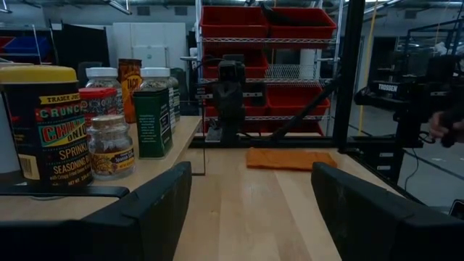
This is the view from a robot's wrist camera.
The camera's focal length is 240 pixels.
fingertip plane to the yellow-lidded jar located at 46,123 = 8 cm
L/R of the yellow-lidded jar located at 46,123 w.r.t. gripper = left
